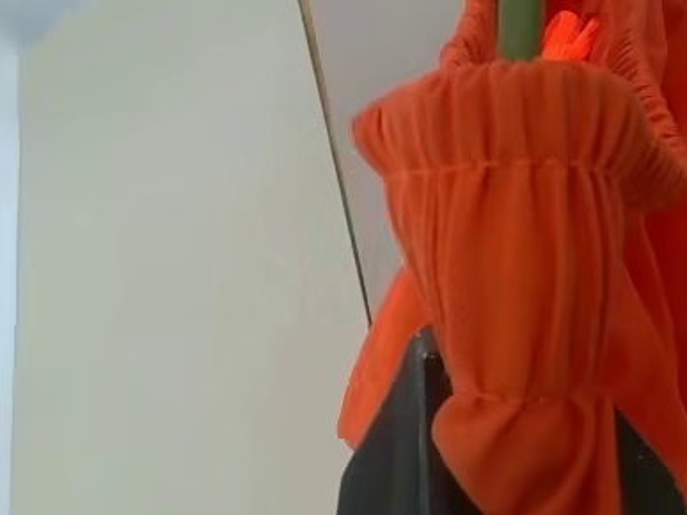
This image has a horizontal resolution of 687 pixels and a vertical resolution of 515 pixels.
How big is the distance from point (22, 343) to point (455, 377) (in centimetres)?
69.1

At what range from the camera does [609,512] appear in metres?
0.059

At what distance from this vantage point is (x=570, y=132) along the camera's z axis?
0.060 m

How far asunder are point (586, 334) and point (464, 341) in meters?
0.011

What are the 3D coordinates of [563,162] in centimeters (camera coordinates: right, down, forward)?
(1.9, -0.8, 5.9)

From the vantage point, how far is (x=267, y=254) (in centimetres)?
45.9

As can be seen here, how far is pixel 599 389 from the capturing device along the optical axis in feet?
0.201

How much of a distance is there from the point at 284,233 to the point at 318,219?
0.097ft

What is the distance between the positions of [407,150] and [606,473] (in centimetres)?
3.4

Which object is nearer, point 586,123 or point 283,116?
point 586,123

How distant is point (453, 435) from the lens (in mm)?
61

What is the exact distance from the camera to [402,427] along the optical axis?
6.6cm

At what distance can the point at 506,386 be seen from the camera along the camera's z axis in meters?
0.060

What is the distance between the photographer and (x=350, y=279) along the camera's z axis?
1.311 ft

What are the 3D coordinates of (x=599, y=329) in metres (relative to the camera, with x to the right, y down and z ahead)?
(0.023, 0.006, 0.060)

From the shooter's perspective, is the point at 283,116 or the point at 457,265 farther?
the point at 283,116

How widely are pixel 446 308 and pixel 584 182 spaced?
0.054 feet

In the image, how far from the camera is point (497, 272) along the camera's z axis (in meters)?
0.060

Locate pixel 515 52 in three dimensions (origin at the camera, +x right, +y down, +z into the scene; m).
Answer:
(0.019, -0.023, 0.079)

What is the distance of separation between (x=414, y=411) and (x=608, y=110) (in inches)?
1.30
